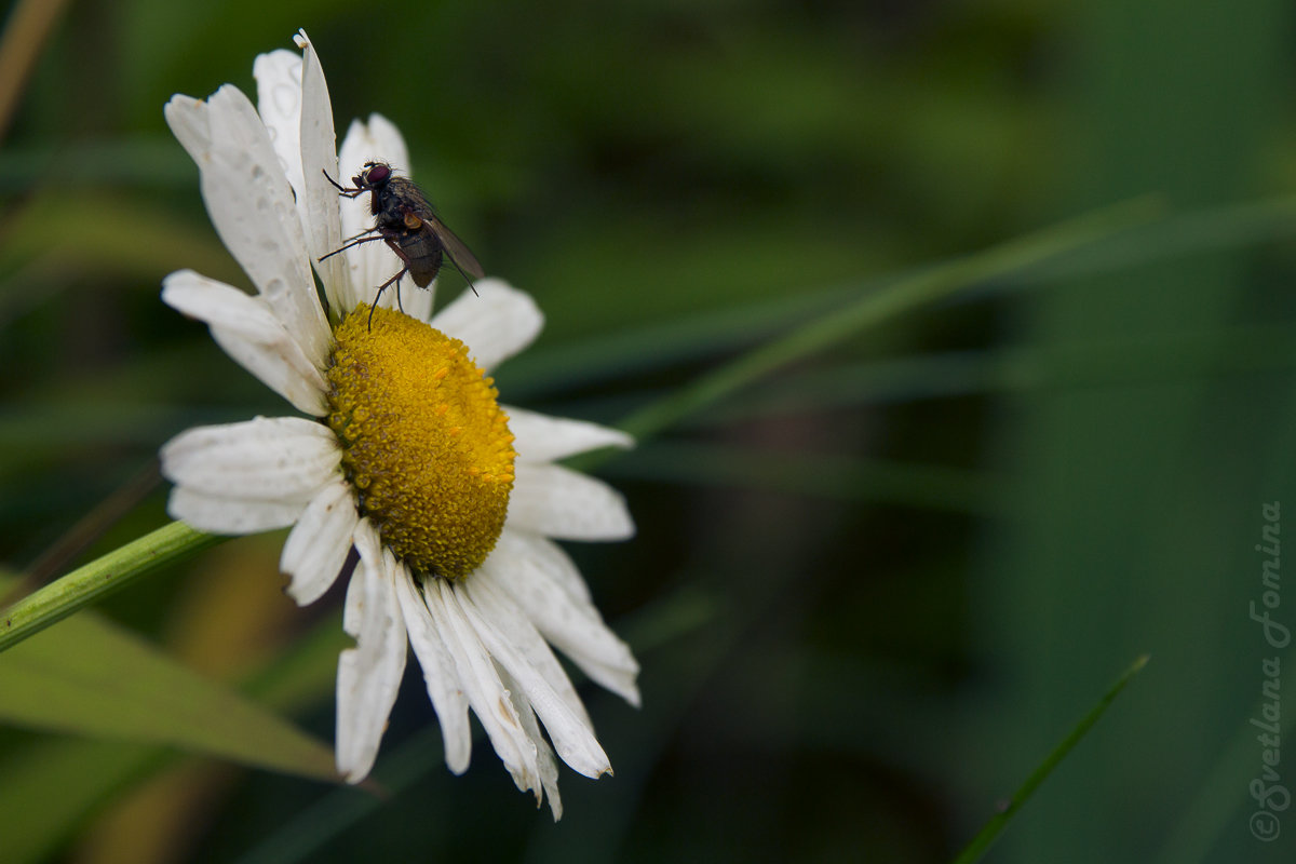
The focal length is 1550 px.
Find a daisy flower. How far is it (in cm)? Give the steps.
Location: (389, 446)
Edges: (220, 90), (557, 815)
Size in pixels = sqrt((557 - 220)^2 + (815 - 90)^2) = 799 px
True size: about 4.4 cm
Distance = focal length * true size / size in pixels = 1550 * 4.4 / 799 = 8.5 cm
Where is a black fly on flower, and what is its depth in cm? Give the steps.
Location: (406, 228)
Edges: (325, 173), (474, 293)
Size in pixels = sqrt((474 - 325)^2 + (293 - 173)^2) = 191 px
True size: about 1.2 cm
Distance = focal length * true size / size in pixels = 1550 * 1.2 / 191 = 9.7 cm
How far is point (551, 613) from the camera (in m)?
0.095
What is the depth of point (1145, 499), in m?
0.134
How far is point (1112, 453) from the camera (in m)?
0.138
